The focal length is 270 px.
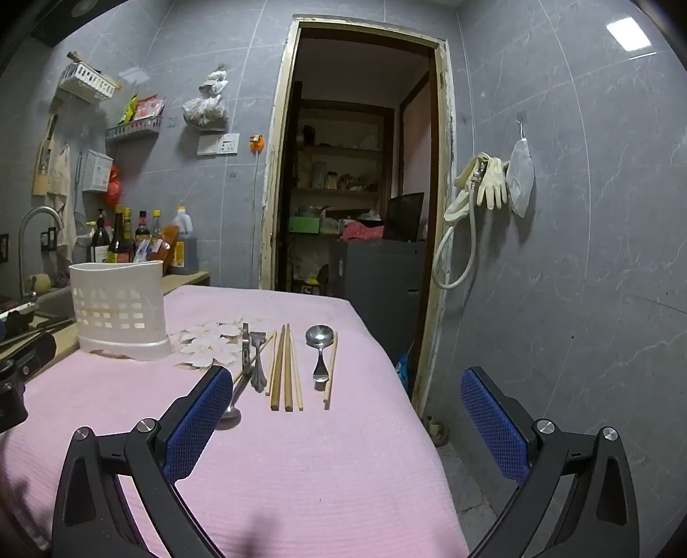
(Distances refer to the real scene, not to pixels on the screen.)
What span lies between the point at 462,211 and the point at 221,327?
88.3 cm

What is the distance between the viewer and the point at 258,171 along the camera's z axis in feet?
3.05

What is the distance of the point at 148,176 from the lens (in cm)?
85.1

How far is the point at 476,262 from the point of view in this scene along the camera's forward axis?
1007mm

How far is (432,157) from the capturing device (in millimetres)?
1111

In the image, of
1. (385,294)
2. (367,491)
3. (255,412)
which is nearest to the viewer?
(367,491)

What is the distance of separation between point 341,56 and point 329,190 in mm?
1150

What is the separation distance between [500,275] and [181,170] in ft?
4.15

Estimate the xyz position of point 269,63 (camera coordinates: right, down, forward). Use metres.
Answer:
(-0.308, -0.908, 0.840)

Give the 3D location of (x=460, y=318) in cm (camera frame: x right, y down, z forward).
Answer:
(51.0, 16.9, 109.7)

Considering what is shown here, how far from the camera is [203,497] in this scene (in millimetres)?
120

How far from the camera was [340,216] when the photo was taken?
2.23 metres

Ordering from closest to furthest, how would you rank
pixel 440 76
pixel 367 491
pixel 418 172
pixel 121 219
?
pixel 367 491 → pixel 121 219 → pixel 440 76 → pixel 418 172

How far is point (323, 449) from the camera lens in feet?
0.62

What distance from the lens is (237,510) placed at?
0.12m

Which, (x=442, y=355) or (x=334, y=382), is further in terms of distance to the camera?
(x=442, y=355)

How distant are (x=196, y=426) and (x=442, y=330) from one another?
1.18m

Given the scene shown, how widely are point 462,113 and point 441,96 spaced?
13.1cm

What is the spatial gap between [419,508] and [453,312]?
1.06 metres

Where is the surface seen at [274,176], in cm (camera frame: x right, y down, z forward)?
(-25.9, -39.2, 95.6)

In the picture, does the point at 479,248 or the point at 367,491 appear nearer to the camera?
the point at 367,491

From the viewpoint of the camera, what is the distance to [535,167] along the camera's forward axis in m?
0.64

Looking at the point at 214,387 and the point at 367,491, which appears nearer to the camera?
the point at 214,387
